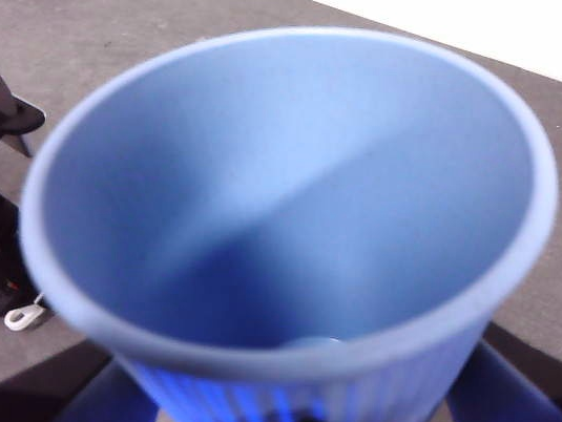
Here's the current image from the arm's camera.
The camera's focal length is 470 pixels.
[INFO] the cup located at column 286, row 220 depth estimate: 13.3 centimetres
[INFO] pixel column 529, row 278 distance from pixel column 42, row 367: 45.3 centimetres
[INFO] farther item, pixel column 41, row 175 vs pixel column 386, row 273: Pixel column 386, row 273
